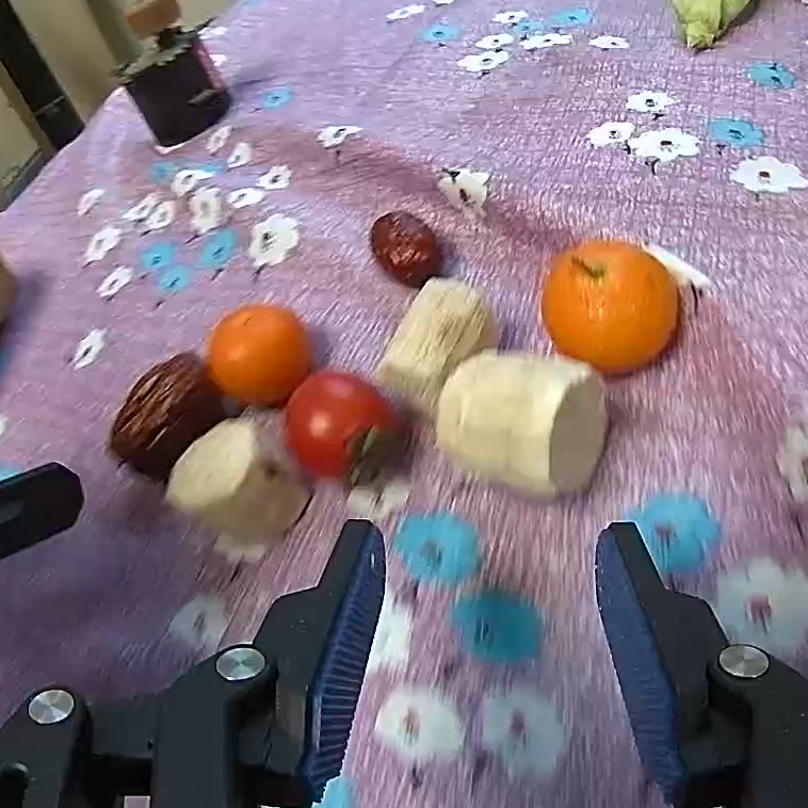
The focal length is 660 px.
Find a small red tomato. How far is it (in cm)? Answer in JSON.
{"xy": [340, 426], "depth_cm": 16.2}
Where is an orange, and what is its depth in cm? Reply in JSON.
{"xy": [607, 302], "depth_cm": 16.1}
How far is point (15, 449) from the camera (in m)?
0.225
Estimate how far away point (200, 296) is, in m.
0.249
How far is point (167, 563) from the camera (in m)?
0.175
